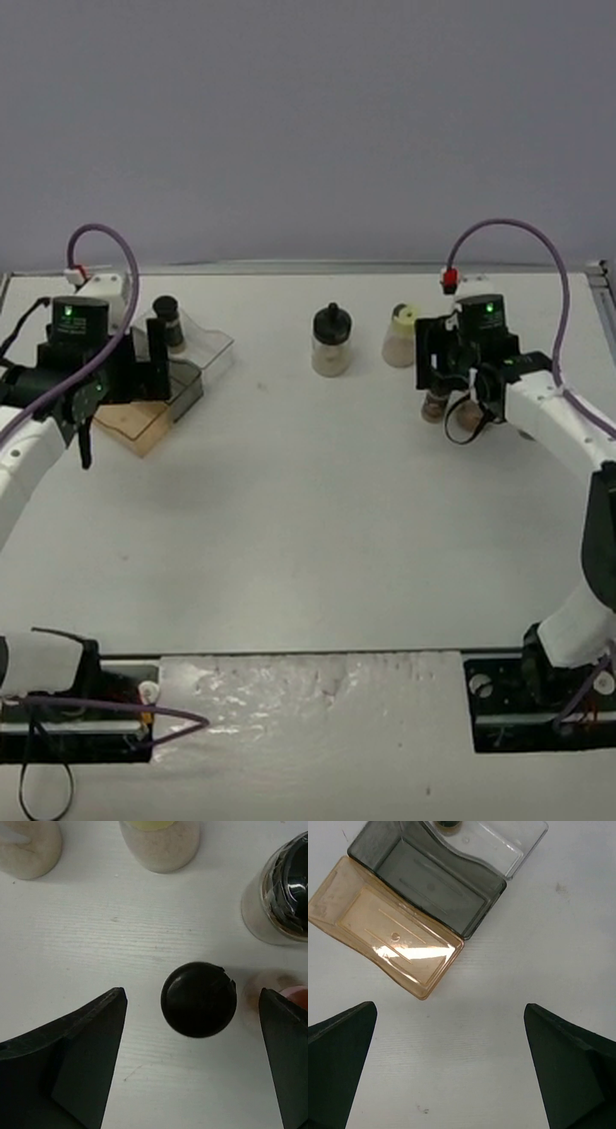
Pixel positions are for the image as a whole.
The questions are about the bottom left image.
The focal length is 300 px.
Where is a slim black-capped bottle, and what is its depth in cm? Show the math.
Location: (199, 999)
Opposite edges: (198, 962), (198, 1038)
Size in the image = 1038 − 962 = 76 px
Physical size ≈ 4.0 cm
Distance from the camera = focal length × physical size ÷ size in the image = 300 × 4.0 ÷ 76 = 15.8 cm
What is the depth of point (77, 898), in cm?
26.4
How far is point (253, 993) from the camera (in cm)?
25.2
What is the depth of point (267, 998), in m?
0.132
